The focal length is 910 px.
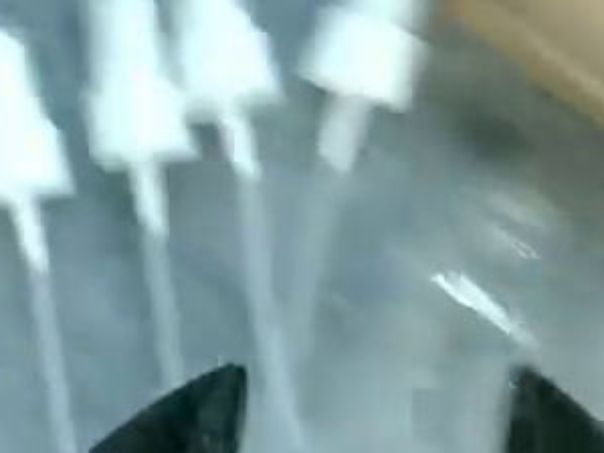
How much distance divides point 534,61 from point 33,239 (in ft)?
0.422

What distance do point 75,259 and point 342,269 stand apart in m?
0.067

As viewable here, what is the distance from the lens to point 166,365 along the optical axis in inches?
9.04

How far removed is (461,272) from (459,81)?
4.6 cm

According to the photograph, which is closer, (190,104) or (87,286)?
(190,104)

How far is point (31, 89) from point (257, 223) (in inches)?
2.48

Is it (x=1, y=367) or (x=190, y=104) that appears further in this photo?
(x=1, y=367)

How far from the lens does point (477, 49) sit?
0.700ft

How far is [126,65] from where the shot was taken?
208 mm

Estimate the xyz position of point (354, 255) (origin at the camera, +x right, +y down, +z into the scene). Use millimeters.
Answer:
(13, 7, 222)

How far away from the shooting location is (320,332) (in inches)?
8.85

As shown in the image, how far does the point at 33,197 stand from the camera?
0.755 feet

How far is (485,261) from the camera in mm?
218

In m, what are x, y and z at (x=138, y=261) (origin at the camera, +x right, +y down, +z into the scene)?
(-0.041, 0.009, 0.228)

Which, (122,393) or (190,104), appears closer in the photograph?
(190,104)

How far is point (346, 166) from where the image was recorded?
0.722 ft

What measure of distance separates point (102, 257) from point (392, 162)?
0.076 m

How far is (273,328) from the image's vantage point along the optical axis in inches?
8.90

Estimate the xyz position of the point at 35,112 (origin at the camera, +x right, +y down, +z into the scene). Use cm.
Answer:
(-6.3, -2.7, 22.0)

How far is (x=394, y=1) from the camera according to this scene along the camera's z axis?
199mm

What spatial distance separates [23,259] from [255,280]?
59mm
